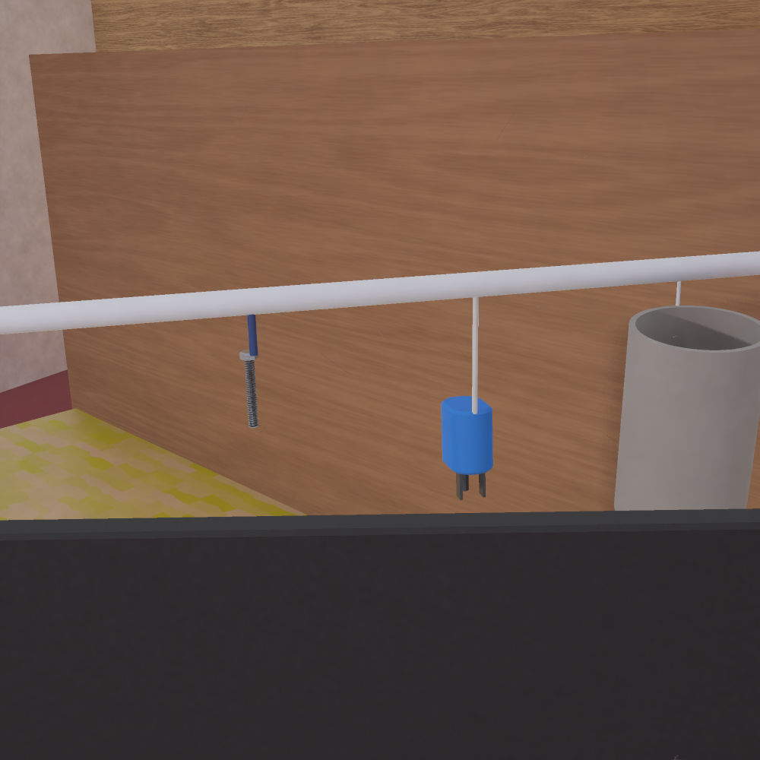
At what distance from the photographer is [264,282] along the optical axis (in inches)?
44.52

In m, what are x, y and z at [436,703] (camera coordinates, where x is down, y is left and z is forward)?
(0.066, -0.012, 0.205)

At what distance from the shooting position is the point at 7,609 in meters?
0.199

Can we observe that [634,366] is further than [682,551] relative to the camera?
Yes

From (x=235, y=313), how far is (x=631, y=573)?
0.986 feet

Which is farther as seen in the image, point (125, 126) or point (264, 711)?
point (125, 126)

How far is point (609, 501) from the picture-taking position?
851mm

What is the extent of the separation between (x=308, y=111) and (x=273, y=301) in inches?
23.38

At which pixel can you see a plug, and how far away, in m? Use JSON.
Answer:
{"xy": [467, 441], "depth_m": 0.515}

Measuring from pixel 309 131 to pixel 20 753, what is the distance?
2.860ft

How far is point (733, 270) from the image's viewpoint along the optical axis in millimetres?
517

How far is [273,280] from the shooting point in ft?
3.667

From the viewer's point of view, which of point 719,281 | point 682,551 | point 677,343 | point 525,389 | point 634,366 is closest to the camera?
point 682,551

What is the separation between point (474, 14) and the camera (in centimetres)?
318.8

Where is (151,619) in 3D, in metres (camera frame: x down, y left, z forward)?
(0.047, 0.045, 0.200)

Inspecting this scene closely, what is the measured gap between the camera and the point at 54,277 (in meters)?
4.017

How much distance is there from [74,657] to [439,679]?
7.4 cm

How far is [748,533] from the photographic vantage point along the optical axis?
19.3cm
